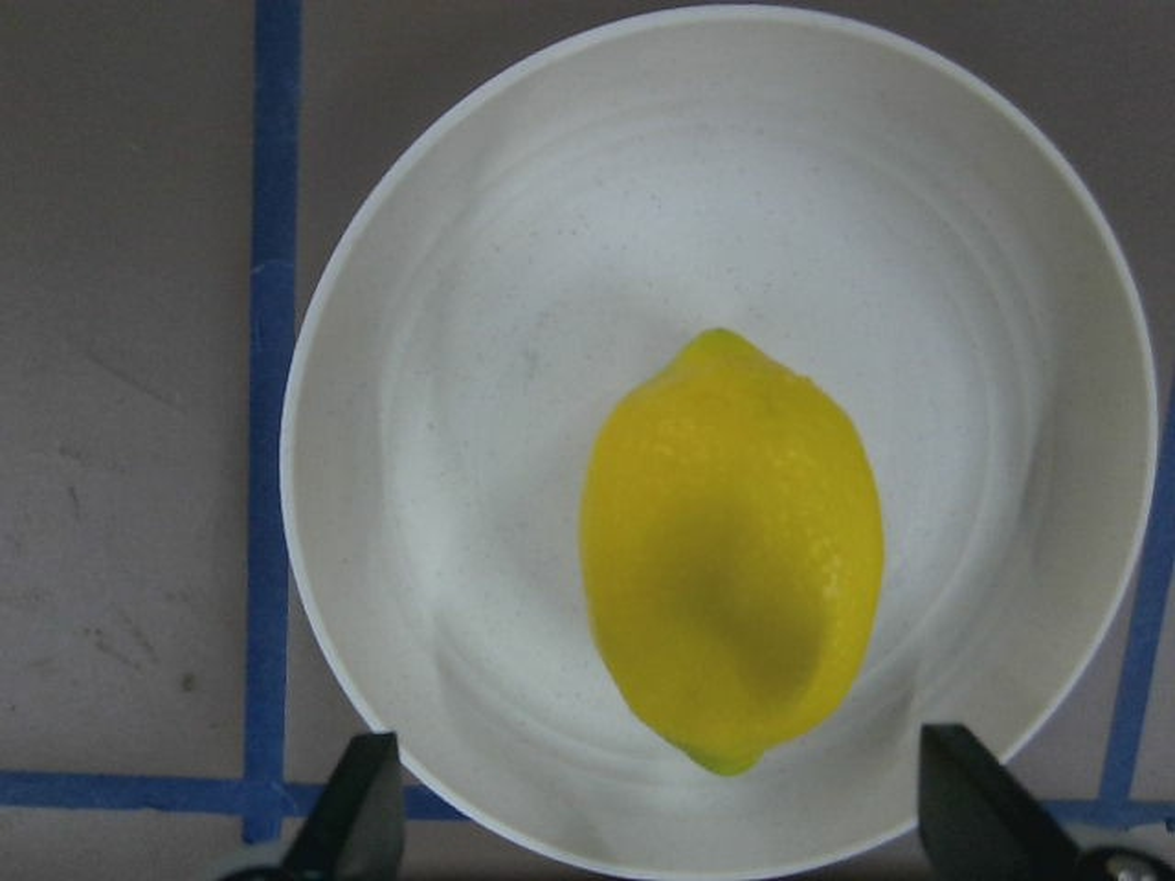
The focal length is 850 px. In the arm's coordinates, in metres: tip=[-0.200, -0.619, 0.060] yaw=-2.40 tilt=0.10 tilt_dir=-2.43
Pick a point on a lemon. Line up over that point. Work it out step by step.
Lemon: pixel (731, 546)
Where the gripper would land: (646, 727)
Offset right in the image ≈ 0.015 m
Offset up in the image ≈ 0.038 m
Image right, in the arm's axes = (cos(yaw), sin(yaw)) = (cos(-2.40), sin(-2.40)) = (-0.737, -0.675)
Image up, in the arm's axes = (-sin(yaw), cos(yaw)) = (0.675, -0.737)
Move = offset right * image right + offset up * image up = 0.015 * (-0.737, -0.675) + 0.038 * (0.675, -0.737) = (0.015, -0.038) m
Goal = tip + move = (-0.200, -0.619) + (0.015, -0.038) = (-0.185, -0.657) m
Length of the move = sqrt(0.015^2 + (-0.038)^2) = 0.041 m
Lined up before moving (within 0.02 m)? 0.041 >= 0.02, so no
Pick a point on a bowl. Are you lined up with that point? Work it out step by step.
Bowl: pixel (790, 178)
Where the gripper would land: (646, 727)
Offset right in the image ≈ 0.042 m
Offset up in the image ≈ 0.112 m
Image right, in the arm's axes = (cos(yaw), sin(yaw)) = (cos(-2.40), sin(-2.40)) = (-0.737, -0.675)
Image up, in the arm's axes = (-sin(yaw), cos(yaw)) = (0.675, -0.737)
Move = offset right * image right + offset up * image up = 0.042 * (-0.737, -0.675) + 0.112 * (0.675, -0.737) = (0.045, -0.111) m
Goal = tip + move = (-0.200, -0.619) + (0.045, -0.111) = (-0.155, -0.730) m
Length of the move = sqrt(0.045^2 + (-0.111)^2) = 0.120 m
Lined up (within 0.02 m)? 0.120 >= 0.02, so no
